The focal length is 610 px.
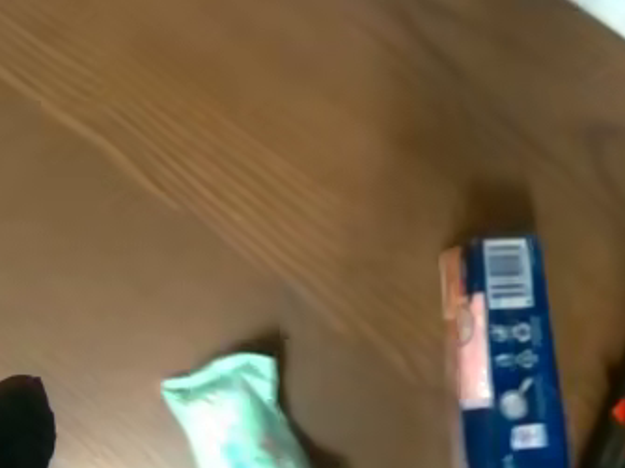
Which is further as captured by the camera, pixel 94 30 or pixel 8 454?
pixel 94 30

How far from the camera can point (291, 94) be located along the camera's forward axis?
486 mm

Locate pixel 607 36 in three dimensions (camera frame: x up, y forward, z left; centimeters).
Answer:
(17.4, 51.0, -26.0)

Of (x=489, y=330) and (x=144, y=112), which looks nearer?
(x=489, y=330)

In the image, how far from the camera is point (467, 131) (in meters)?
0.49

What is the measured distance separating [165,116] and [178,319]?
158mm

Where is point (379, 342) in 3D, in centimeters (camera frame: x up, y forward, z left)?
(-8.0, 45.8, -5.1)

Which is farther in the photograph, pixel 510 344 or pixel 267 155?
pixel 267 155

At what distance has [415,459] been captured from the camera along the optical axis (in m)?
0.45

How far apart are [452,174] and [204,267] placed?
208 mm

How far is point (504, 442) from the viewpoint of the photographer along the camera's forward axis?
38.2 centimetres

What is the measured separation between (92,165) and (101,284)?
92 millimetres

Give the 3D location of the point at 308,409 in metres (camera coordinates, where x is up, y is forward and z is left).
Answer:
(-0.126, 0.447, 0.002)

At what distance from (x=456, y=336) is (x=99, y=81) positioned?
33.6 centimetres

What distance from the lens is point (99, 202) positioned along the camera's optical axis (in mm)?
464

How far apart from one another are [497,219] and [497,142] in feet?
0.21

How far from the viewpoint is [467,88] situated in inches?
19.49

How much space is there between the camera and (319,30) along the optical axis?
49.6cm

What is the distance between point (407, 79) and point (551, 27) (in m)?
0.14

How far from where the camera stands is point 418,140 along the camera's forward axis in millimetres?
485

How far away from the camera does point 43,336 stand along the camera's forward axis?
17.57 inches

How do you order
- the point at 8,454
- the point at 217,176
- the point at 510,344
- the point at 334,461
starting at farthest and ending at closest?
the point at 217,176 > the point at 334,461 > the point at 510,344 > the point at 8,454

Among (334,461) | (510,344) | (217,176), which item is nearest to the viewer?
(510,344)
